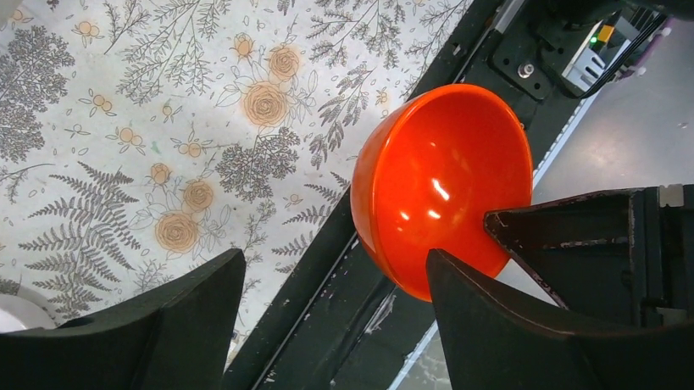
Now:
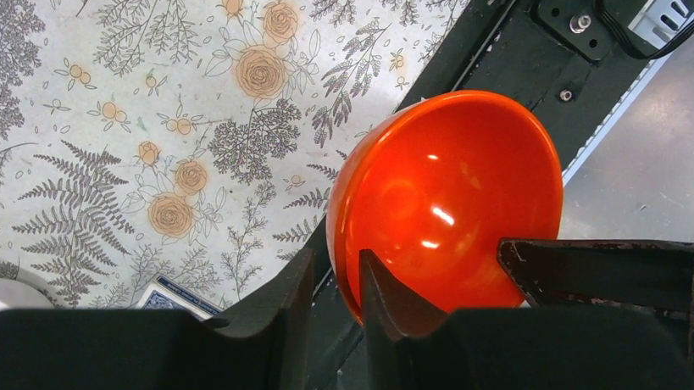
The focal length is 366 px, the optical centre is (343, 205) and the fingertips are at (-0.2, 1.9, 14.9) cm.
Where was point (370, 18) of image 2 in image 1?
[359, 62]
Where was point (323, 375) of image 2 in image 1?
[317, 386]
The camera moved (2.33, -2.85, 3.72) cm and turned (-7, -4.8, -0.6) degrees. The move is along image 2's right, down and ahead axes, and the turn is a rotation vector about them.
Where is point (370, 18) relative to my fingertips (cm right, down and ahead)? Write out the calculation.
Match in image 1: (359, 62)
Lens distortion: small
Without the rotation = (359, 62) rotated by (7, 4.8, 0.6) degrees = (394, 7)
Disparity in x = 394 - 370 = 24 px
Pixels from centre = 394 - 343 = 51 px
Depth = (focal length · move right - pixels from centre · move ahead) / disparity = (366 · 2.33 - 51 · 3.72) / 24 = (852.78 - 189.72) / 24 = 663.06 / 24 = 27.6 cm
Right of the camera ≈ 2.1 cm
Down from the camera ≈ -14.3 cm
Offset = (right, down, depth) - fingertips = (2.1, -14.3, 27.6) - (-0.2, 1.9, 14.9) = (2.3, -16.2, 12.7) cm
Between the fingers? no
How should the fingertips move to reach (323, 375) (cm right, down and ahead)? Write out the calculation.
Match in image 1: (317, 386)
Lens distortion: small
Without the rotation = (317, 386) rotated by (7, 4.8, 0.6) degrees = (347, 333)
Disparity in y = 333 - 375 = -42 px
Pixels from centre = 333 - 205 = 128 px
Depth = (focal length · move down - pixels from centre · move ahead) / disparity = (366 · (-2.85) - 128 · 3.72) / (-42) = (-1043.1 - 476.16) / (-42) = -1519.26 / (-42) = 36.2 cm
Right of the camera = (x - centre x) · depth / focal length = (323 - 343) · 36.2 / 366 = -2.0 cm
Down from the camera = (y - centre y) · depth / focal length = (375 - 205) · 36.2 / 366 = 16.8 cm
Offset = (right, down, depth) - fingertips = (-2.0, 16.8, 36.2) - (-0.2, 1.9, 14.9) = (-1.8, 14.9, 21.3) cm
Between the fingers? no
